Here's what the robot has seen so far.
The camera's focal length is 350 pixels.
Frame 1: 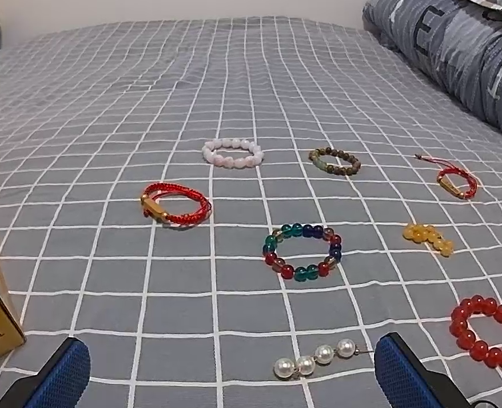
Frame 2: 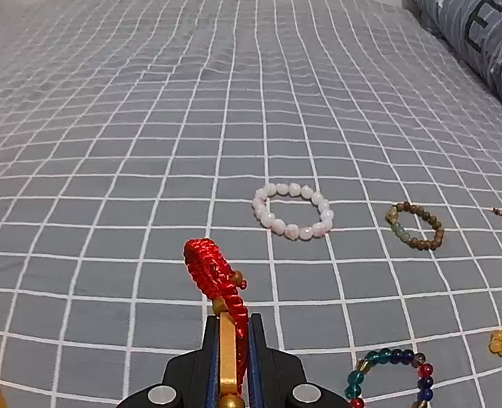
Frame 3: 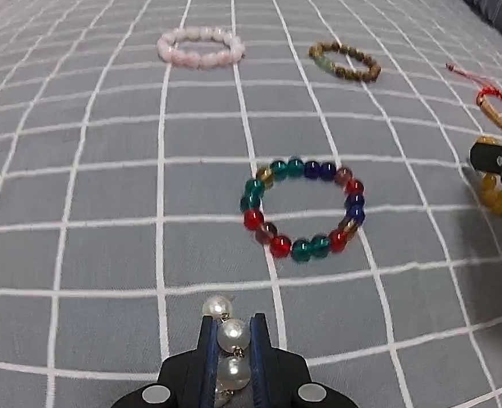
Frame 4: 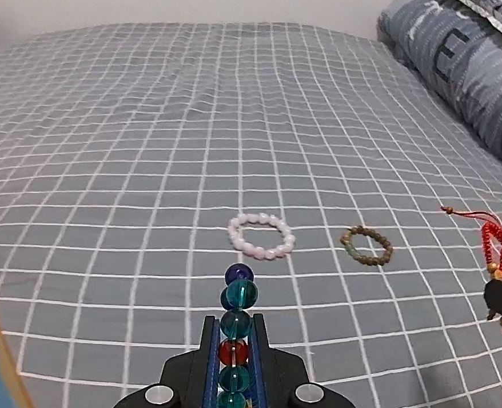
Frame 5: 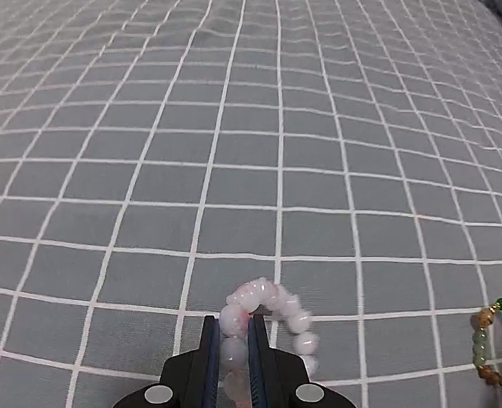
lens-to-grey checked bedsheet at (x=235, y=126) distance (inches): 10.9
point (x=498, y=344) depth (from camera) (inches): 6.9
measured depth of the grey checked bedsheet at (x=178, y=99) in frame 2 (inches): 19.0
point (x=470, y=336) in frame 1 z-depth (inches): 8.1
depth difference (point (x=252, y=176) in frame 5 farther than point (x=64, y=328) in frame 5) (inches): 3.3
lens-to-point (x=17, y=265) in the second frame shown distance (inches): 9.5
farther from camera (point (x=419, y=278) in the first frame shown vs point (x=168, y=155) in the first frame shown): point (x=168, y=155) in the first frame shown
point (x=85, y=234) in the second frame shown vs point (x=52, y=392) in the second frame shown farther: point (x=85, y=234) in the second frame shown
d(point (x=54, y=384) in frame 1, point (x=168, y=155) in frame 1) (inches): 13.7
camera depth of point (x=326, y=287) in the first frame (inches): 9.8
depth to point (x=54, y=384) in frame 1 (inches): 3.0
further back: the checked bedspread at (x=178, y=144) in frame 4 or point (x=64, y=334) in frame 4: checked bedspread at (x=178, y=144) in frame 4
